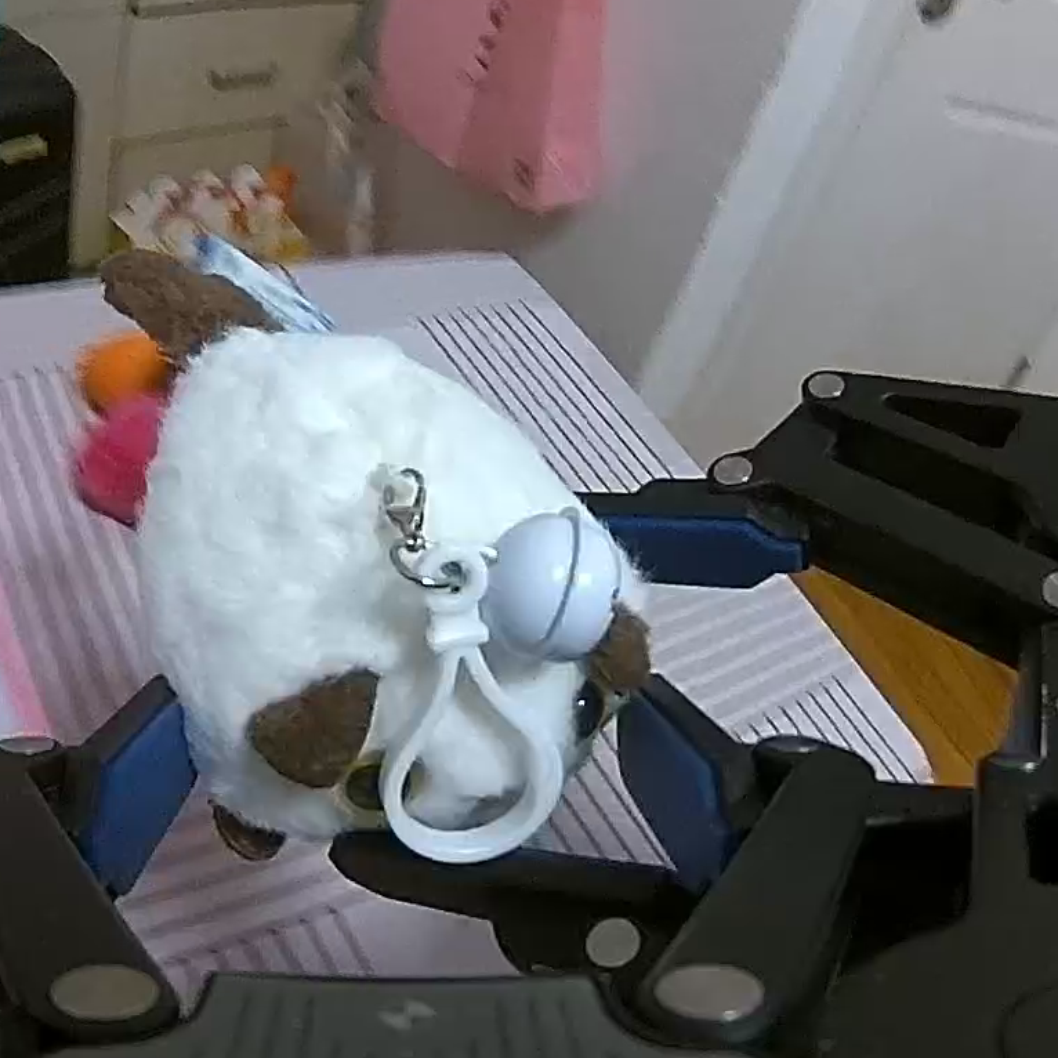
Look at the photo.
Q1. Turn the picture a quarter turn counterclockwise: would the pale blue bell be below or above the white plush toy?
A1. above

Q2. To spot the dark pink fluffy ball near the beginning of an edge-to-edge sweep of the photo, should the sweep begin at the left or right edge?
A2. left

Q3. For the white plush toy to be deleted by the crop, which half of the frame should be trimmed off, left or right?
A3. left

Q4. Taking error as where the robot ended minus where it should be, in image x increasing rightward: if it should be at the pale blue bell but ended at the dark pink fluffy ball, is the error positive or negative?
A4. negative

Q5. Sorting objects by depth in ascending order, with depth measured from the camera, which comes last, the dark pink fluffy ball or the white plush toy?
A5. the dark pink fluffy ball

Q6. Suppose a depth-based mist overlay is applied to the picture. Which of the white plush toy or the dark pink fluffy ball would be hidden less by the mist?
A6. the white plush toy

